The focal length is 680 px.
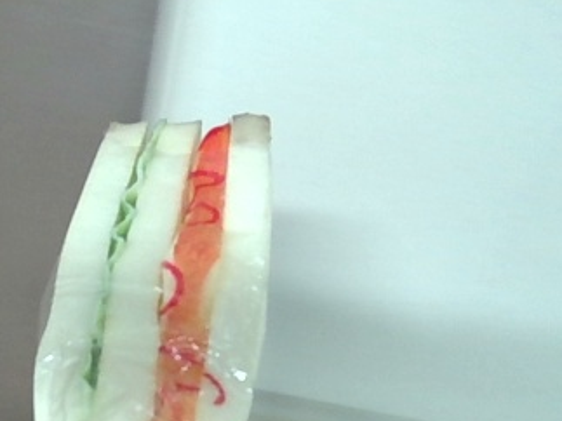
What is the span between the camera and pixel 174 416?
137 millimetres

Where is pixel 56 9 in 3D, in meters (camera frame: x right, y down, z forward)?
(-0.111, -0.098, 0.334)

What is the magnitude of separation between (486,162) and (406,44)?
0.226 ft

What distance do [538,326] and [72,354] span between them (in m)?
0.277

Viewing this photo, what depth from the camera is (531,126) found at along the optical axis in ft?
1.145

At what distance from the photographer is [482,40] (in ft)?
1.129

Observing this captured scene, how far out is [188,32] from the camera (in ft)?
1.106

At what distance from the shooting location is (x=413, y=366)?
35.8cm

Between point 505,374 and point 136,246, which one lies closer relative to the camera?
point 136,246

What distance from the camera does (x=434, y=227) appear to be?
1.153 feet

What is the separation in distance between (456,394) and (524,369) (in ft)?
0.118

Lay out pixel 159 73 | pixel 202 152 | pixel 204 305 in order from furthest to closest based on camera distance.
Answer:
pixel 159 73
pixel 202 152
pixel 204 305

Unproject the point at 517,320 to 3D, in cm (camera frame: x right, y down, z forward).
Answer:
(11.9, 5.7, 35.8)

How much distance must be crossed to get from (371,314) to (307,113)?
10.6cm

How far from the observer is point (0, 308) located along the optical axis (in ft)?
1.133

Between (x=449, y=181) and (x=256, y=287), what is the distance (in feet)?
0.693

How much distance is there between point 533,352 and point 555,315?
0.070ft

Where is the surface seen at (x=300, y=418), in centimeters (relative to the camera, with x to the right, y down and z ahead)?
(1.0, 11.2, 35.7)

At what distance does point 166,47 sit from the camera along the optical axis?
0.338m

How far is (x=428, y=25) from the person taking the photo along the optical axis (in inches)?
13.48

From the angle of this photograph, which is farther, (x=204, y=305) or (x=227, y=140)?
(x=227, y=140)

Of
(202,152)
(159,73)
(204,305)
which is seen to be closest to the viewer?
(204,305)
